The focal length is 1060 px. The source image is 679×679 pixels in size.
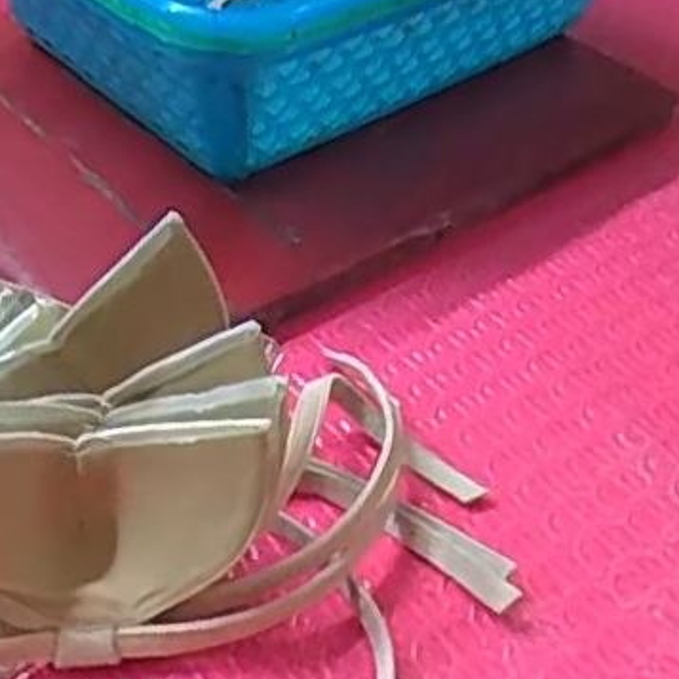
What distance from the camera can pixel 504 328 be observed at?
0.501m

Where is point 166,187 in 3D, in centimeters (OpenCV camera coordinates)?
(-8.7, -7.6, 52.4)

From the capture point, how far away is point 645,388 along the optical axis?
0.476 m

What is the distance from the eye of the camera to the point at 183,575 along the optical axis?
0.345 meters

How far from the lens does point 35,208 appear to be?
0.510m

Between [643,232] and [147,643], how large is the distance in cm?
34.5

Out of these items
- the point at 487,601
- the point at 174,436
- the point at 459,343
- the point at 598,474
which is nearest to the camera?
the point at 174,436

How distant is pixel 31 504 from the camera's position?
336mm

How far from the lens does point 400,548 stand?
15.93 inches

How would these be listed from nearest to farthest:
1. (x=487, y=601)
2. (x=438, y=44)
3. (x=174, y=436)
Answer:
1. (x=174, y=436)
2. (x=487, y=601)
3. (x=438, y=44)

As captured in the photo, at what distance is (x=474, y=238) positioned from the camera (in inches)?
21.70

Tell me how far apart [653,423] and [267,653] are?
0.196 m

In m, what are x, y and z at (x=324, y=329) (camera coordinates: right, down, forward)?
(-0.007, -0.004, 0.488)

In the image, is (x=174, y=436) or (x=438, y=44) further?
(x=438, y=44)

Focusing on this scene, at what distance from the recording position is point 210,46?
442 millimetres

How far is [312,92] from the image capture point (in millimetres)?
516

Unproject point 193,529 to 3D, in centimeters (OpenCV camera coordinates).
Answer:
(-4.7, 6.1, 34.1)

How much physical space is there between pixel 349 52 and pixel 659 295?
0.191 metres

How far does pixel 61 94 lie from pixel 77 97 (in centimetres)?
1.0

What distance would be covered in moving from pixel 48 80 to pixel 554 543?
37.9cm

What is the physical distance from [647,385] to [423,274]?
0.116 metres

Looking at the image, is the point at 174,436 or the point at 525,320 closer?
the point at 174,436
